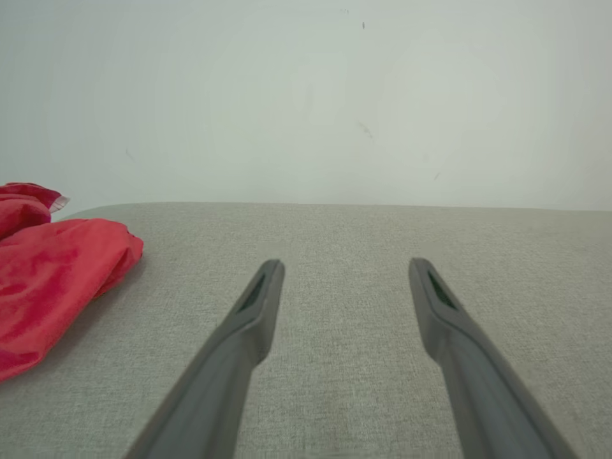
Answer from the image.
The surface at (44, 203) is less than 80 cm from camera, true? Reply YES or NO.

YES

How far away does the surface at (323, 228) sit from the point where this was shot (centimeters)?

It's 38.2 cm away.

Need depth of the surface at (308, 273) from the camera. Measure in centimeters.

The surface at (308, 273) sits about 30.2 cm away.

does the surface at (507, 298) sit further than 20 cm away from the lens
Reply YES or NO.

YES

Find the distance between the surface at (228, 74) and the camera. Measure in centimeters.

Maybe 54.4 cm.

